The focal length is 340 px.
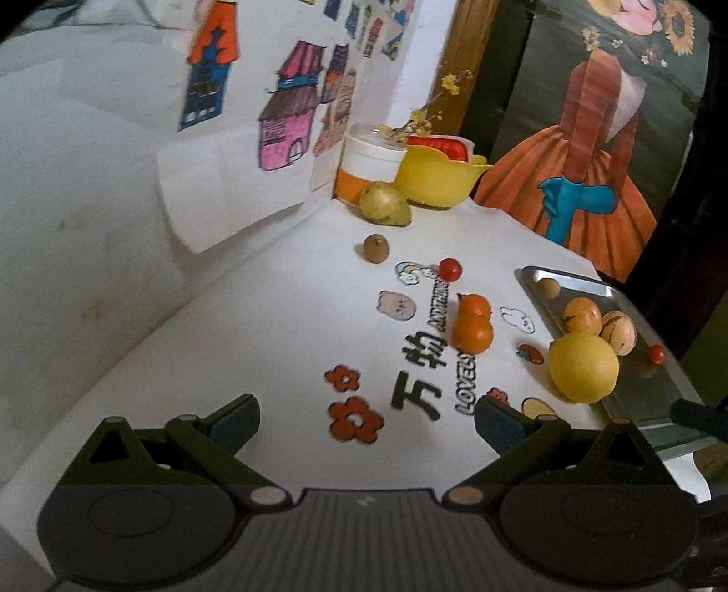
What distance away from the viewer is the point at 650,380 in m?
0.279

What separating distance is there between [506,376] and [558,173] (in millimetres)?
797

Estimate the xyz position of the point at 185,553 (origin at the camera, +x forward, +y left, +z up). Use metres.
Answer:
(0.037, 0.028, -0.037)

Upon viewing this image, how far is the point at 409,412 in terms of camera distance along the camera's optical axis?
0.623 ft

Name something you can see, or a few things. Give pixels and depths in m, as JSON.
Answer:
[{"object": "small brown ball", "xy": [547, 287], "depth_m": 0.363}]

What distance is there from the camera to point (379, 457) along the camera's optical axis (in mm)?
161

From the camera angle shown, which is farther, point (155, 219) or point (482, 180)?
point (482, 180)

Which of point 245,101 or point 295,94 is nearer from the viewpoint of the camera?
point 245,101

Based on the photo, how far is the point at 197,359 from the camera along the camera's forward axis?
0.175 m

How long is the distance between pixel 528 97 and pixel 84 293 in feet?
3.129

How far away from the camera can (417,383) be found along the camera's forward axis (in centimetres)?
21.1

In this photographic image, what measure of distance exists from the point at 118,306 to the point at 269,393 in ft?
0.325

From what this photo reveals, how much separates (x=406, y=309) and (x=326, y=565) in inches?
9.55

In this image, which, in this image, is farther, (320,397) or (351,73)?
(351,73)

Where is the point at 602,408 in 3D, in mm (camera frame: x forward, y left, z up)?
(232, -203, -80)

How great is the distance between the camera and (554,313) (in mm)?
322

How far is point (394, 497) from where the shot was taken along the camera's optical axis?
0.190ft

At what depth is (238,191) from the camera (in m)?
0.211
